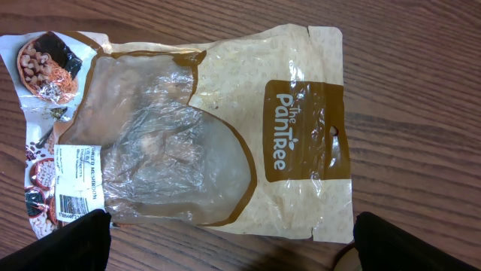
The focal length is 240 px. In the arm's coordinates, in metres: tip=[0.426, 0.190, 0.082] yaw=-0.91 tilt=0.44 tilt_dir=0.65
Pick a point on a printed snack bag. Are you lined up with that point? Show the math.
Printed snack bag: at (189, 132)
Spot straight below the gripper: (238, 189)
Error right in the picture: about -0.030 m
Error up in the picture: about 0.036 m
Picture right, in the arm's axes = (cos(yaw), sin(yaw)) = (cos(-0.91), sin(-0.91)) = (0.614, -0.790)
Picture up, in the arm's axes = (-sin(yaw), cos(yaw)) = (0.790, 0.614)
Move = error right * picture right + error up * picture up = -0.030 * (0.614, -0.790) + 0.036 * (0.790, 0.614) = (0.010, 0.046) m
New position = tip + move = (0.426, 0.190) + (0.010, 0.046) = (0.436, 0.236) m
Length of the move = sqrt(0.010^2 + 0.046^2) = 0.047 m
Lined up (within 0.02 m)? 0.047 >= 0.02, so no
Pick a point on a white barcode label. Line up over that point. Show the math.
White barcode label: at (79, 192)
Spot straight below the gripper: (238, 189)
Error right in the picture: about -0.099 m
Error up in the picture: about -0.002 m
Picture right, in the arm's axes = (cos(yaw), sin(yaw)) = (cos(-0.91), sin(-0.91)) = (0.614, -0.790)
Picture up, in the arm's axes = (-sin(yaw), cos(yaw)) = (0.790, 0.614)
Move = error right * picture right + error up * picture up = -0.099 * (0.614, -0.790) + (-0.002) * (0.790, 0.614) = (-0.062, 0.077) m
New position = tip + move = (0.426, 0.190) + (-0.062, 0.077) = (0.364, 0.267) m
Length of the move = sqrt((-0.062)^2 + 0.077^2) = 0.099 m
Lined up already (within 0.02 m)? 0.099 >= 0.02, so no
